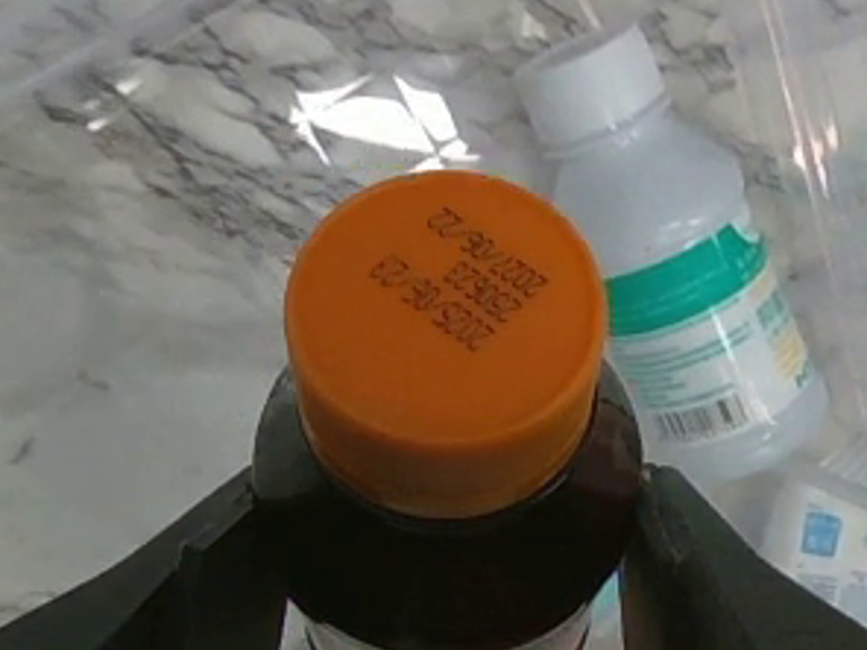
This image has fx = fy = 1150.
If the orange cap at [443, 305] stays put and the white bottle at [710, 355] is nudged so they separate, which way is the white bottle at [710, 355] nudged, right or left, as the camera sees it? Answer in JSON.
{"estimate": "right"}

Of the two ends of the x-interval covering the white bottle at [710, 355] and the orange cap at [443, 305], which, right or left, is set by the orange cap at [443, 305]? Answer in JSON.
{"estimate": "left"}

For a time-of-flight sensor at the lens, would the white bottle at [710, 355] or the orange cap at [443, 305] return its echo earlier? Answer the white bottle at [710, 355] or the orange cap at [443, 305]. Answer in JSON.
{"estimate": "the orange cap"}

